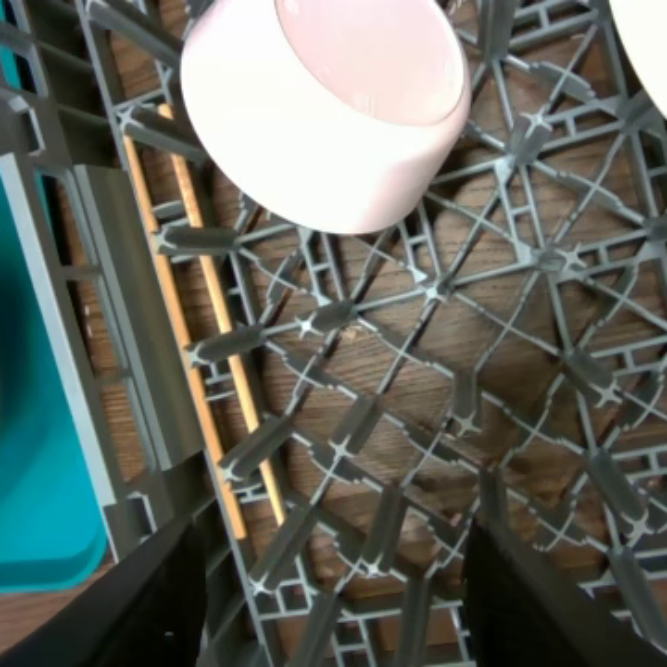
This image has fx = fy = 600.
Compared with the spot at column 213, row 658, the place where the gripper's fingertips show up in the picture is higher.
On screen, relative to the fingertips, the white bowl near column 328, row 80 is higher.
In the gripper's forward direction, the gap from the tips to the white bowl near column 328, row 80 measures 15.0 cm.
